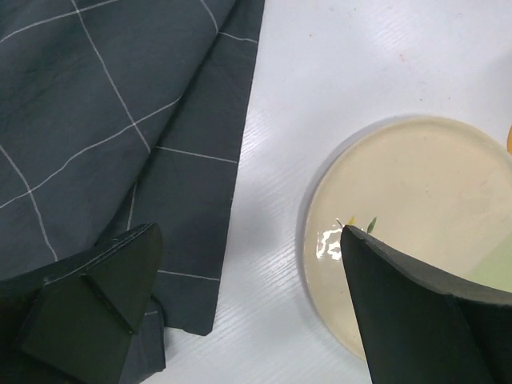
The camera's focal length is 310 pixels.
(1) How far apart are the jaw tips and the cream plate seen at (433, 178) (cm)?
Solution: 19.0
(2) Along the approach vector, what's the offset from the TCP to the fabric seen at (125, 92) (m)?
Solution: 0.123
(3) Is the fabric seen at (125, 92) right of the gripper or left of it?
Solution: left
